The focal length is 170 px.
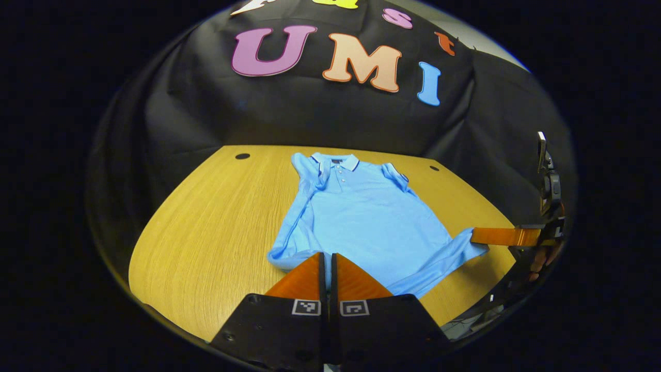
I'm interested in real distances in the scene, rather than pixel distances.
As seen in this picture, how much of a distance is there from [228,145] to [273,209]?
1.592 ft

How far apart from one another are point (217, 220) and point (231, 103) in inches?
19.93

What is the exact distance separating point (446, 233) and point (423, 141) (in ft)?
2.03

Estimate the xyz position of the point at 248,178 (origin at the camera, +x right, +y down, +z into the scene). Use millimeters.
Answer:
(-213, -28, 393)

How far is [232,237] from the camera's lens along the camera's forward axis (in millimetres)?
228

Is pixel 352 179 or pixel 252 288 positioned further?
pixel 352 179

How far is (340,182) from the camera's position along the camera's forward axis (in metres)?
0.43

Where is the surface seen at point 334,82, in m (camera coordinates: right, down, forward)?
(0.018, -0.441, 0.492)

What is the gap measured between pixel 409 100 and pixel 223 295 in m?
0.89

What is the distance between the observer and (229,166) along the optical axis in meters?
0.44

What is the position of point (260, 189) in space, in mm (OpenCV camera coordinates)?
(-160, 5, 357)

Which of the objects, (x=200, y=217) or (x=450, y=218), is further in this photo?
(x=450, y=218)

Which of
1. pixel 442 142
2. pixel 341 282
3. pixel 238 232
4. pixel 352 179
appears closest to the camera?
pixel 341 282

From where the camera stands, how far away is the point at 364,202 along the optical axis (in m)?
0.36

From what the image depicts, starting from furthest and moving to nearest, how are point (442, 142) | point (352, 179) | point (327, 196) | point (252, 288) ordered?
point (442, 142)
point (352, 179)
point (327, 196)
point (252, 288)

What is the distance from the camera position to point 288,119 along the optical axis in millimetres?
563

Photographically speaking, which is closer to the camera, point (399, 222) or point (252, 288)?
point (252, 288)

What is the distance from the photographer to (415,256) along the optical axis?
235 mm

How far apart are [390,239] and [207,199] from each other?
1.284 feet

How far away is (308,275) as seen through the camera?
0.332 ft

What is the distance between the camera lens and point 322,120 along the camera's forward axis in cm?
58.9

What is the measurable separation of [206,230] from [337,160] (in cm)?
44.6

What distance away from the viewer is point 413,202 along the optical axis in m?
0.37
